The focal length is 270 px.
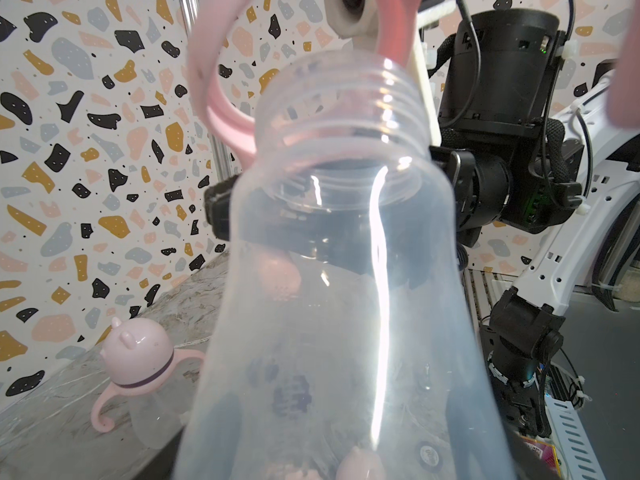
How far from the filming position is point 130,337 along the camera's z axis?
0.318 m

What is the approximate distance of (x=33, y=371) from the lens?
502 mm

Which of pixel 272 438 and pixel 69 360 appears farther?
pixel 69 360

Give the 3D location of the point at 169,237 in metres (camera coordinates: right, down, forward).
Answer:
(-0.391, -0.004, 0.729)

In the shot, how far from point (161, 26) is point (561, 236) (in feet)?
2.812

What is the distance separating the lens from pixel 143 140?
0.636 m

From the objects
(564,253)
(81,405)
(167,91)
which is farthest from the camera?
(167,91)

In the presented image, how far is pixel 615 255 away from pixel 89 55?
1076 millimetres

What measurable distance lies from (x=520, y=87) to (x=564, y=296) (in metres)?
0.318

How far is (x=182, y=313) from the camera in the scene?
24.76 inches

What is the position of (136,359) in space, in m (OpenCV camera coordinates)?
(-0.210, 0.128, 0.317)

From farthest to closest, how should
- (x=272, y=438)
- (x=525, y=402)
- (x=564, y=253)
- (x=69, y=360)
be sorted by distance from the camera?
(x=69, y=360)
(x=525, y=402)
(x=564, y=253)
(x=272, y=438)

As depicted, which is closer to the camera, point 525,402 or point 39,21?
point 525,402

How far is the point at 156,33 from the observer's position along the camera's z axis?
2.069 feet

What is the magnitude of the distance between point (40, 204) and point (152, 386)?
0.386m

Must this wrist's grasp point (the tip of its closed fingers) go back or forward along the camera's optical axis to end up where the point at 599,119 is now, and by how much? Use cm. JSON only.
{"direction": "forward", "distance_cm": 16.0}

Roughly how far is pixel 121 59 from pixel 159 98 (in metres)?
0.092

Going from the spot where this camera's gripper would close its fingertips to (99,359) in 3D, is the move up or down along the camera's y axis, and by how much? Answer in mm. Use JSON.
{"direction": "down", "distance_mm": 158}

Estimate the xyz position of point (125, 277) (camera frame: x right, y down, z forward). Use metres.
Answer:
(-0.440, 0.081, 0.635)

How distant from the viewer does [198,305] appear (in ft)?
2.142

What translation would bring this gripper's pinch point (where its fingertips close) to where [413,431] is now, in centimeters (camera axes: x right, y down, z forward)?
(1.3, -1.7, -4.1)

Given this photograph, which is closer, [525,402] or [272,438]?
[272,438]

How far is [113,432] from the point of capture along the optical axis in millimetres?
405

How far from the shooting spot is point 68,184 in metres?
0.520

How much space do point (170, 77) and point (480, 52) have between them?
0.728m

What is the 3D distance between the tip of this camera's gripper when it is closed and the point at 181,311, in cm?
64.1

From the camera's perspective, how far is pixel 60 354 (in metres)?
0.537
